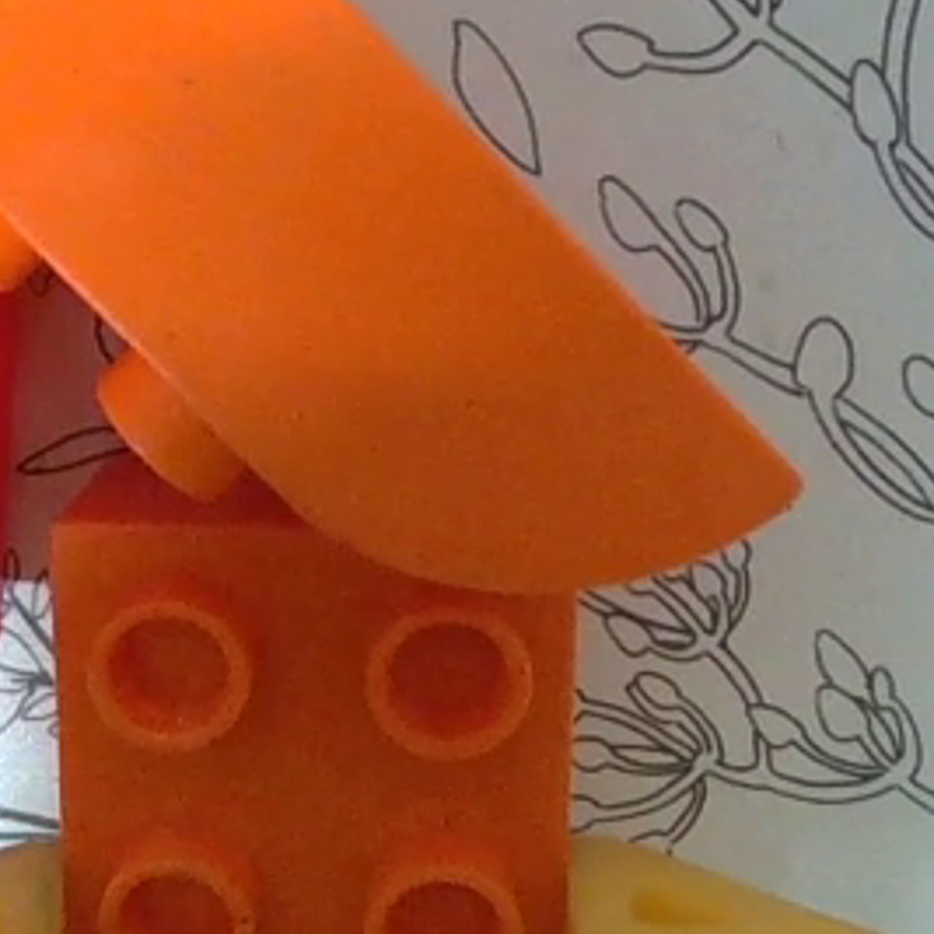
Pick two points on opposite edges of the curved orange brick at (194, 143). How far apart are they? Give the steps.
Actual span ~ 1.9 cm
Endpoints: (59, 274), (343, 0)
Span in pixels = sqrt((343 - 59)**2 + (274 - 0)**2) = 395 px
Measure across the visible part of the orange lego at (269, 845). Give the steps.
Actual span ~ 3.0 cm
Endpoints: (64, 841), (568, 853)
Span in pixels = sqrt((568 - 64)**2 + (853 - 841)**2) = 504 px
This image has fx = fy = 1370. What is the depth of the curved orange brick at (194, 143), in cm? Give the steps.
Depth = focal length * actual span / span in pixels = 1370 * 1.9 / 395 = 6.6 cm
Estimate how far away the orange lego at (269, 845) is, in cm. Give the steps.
Depth = focal length * actual span / span in pixels = 1370 * 3.0 / 504 = 8.2 cm
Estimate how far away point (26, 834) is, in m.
0.107
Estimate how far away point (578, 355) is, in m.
0.066
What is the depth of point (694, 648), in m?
0.100
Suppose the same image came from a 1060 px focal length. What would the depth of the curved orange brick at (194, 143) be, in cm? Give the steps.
Depth = focal length * actual span / span in pixels = 1060 * 1.9 / 395 = 5.1 cm
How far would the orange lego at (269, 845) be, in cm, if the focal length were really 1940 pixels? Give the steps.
Depth = focal length * actual span / span in pixels = 1940 * 3.0 / 504 = 11.5 cm
